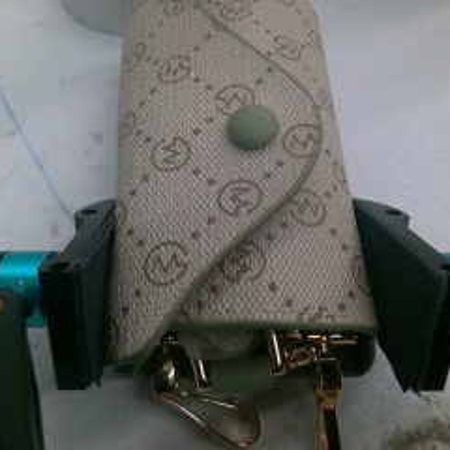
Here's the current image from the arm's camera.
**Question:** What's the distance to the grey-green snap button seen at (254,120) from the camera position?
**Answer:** 84 mm

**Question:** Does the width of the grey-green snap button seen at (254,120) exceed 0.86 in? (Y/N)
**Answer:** N

